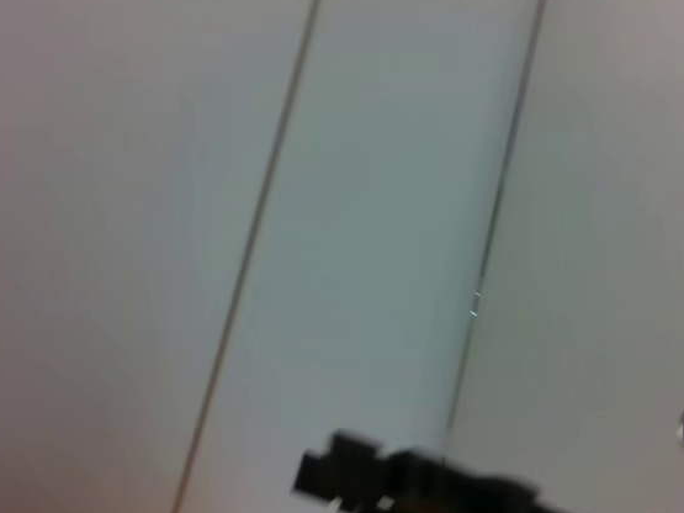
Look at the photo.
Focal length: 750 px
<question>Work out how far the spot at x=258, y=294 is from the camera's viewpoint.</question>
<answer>~0.570 metres.</answer>
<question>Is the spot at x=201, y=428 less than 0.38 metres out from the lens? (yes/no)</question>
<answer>No.</answer>
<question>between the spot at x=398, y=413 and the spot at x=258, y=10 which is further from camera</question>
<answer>The spot at x=398, y=413.</answer>
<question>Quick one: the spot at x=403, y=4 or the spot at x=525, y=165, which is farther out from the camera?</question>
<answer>The spot at x=525, y=165.</answer>
